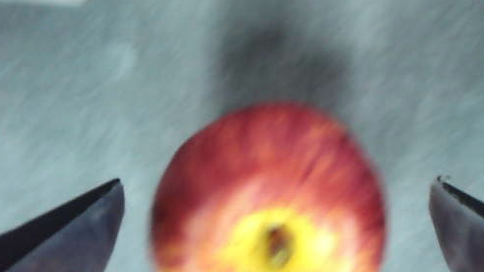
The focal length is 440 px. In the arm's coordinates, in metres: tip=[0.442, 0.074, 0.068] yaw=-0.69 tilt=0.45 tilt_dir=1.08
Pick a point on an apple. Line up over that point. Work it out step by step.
Apple: pixel (267, 222)
Spot straight below the gripper: (282, 190)
Gap right in the picture ≈ -0.003 m
Gap up in the picture ≈ -0.007 m
Picture right, in the arm's axes = (cos(yaw), sin(yaw)) = (cos(-0.69), sin(-0.69)) = (0.771, -0.637)
Picture up, in the arm's axes = (-sin(yaw), cos(yaw)) = (0.637, 0.771)
Move = gap right * picture right + gap up * picture up = -0.003 * (0.771, -0.637) + (-0.007) * (0.637, 0.771) = (-0.007, -0.003) m
Target = tip + move = (0.442, 0.074) + (-0.007, -0.003) = (0.435, 0.071) m
Length of the move = sqrt((-0.007)^2 + (-0.003)^2) = 0.008 m
Lined up before moving (within 0.02 m)? 0.008 < 0.02, so yes
